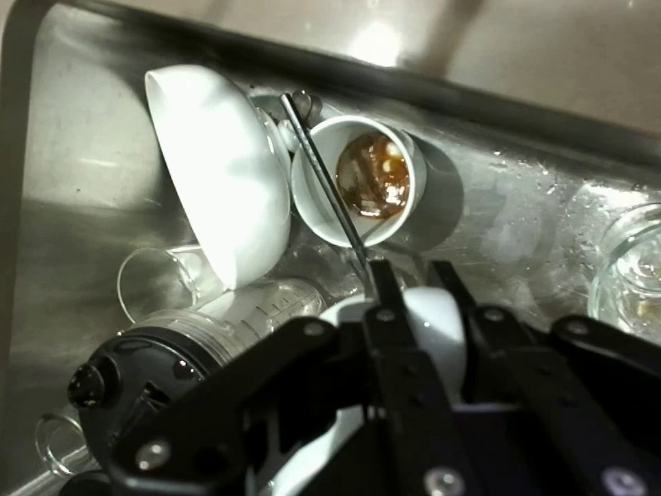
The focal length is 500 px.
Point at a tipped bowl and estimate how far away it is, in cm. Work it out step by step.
Pixel: (224, 179)
Edge pixels: (189, 64), (271, 269)
Size in pixels = √((271 − 189)² + (269 − 64)²) = 221 px
Real size ≈ 14.2 cm
Depth = focal length × real size ÷ size in pixels = 500 × 14.2 ÷ 221 = 32.1 cm
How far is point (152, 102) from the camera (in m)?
0.368
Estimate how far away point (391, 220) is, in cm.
36.7
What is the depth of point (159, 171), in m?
0.436
